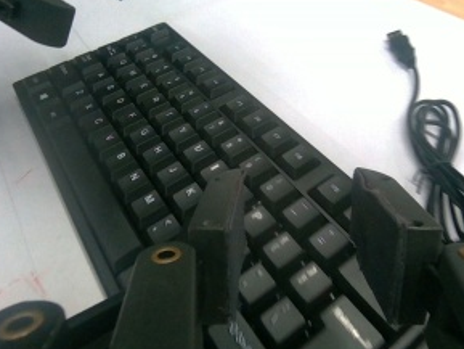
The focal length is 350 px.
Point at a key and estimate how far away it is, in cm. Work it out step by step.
Location: (281, 251)
Opposite edges: (269, 260), (294, 240)
Size in the image = sqrt((294 - 269)**2 + (260 - 240)**2) = 32 px
Real size ~ 1.4 cm
Depth = focal length * real size / size in the image = 350 * 1.4 / 32 = 15.3 cm
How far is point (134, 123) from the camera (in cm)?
21.3
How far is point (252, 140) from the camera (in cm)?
20.4
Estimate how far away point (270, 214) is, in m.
0.168
